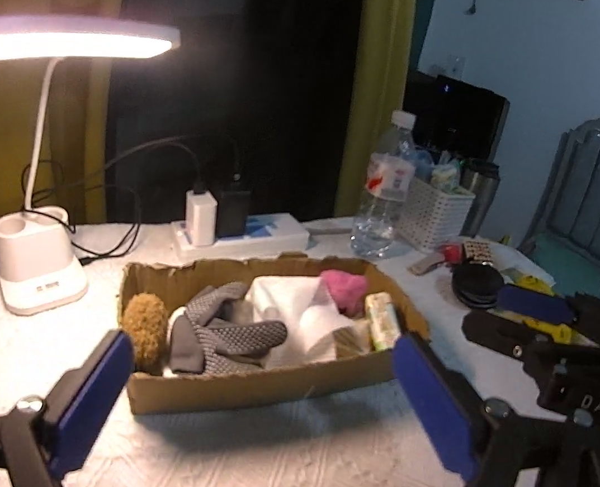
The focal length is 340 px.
Operator: closest to cam between the point at x=45, y=434 and the white textured bench @ x=240, y=485?
Robot: point at x=45, y=434
Operator: Quick one: the shallow brown cardboard box @ x=263, y=387 or the point at x=329, y=117, which is farther out from the camera?
Robot: point at x=329, y=117
Operator: Tell which is farther away: the point at x=457, y=171 or the point at x=37, y=382.
Robot: point at x=457, y=171
Operator: The point at x=502, y=141 — depth? Use inches. Leave out the unit.
Robot: 71.2
